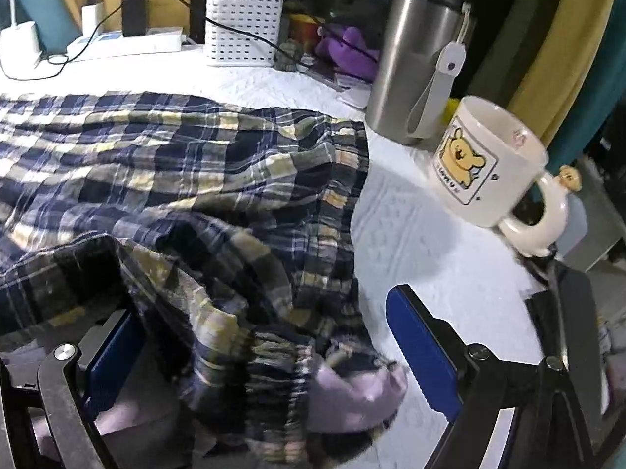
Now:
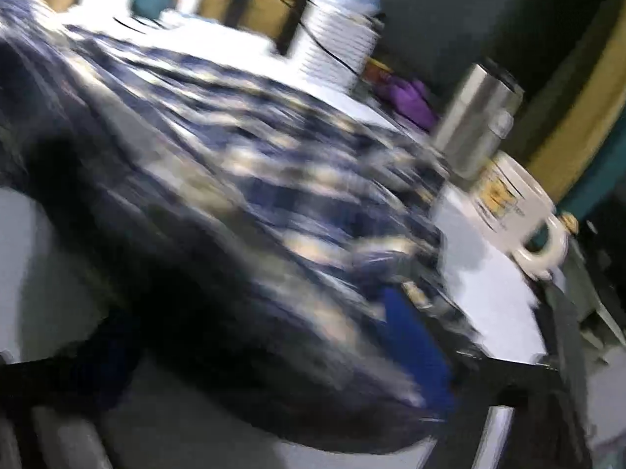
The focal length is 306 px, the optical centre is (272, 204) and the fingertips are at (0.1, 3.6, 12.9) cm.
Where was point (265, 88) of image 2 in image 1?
[141, 109]
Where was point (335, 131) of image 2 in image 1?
[217, 135]
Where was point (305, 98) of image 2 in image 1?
[187, 104]
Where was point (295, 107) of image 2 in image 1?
[173, 121]
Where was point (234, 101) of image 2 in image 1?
[103, 140]
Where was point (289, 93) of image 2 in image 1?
[163, 105]
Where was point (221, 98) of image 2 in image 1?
[92, 140]
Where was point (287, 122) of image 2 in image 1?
[153, 149]
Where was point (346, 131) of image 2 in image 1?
[231, 130]
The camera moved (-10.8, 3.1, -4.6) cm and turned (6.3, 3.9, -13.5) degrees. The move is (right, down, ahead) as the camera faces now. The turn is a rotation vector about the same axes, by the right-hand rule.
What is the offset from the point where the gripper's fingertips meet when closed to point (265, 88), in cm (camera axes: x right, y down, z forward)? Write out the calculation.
Same point in image 1: (141, 109)
Lens distortion: too large to triangulate
Depth ~ 29.0 cm
Right of the camera ~ -0.6 cm
Down from the camera ~ -11.6 cm
Offset = (right, down, depth) - fingertips = (-0.6, -11.6, 29.0) - (0.1, 3.6, 12.9) = (-0.7, -15.2, 16.1) cm
Between the fingers? no
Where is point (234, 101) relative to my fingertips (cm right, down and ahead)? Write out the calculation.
Same point in image 1: (103, 140)
Lens distortion: too large to triangulate
Depth ~ 26.4 cm
Right of the camera ~ -3.4 cm
Down from the camera ~ -9.3 cm
Offset = (right, down, depth) - fingertips = (-3.4, -9.3, 26.4) - (0.1, 3.6, 12.9) = (-3.5, -12.9, 13.5) cm
Between the fingers? no
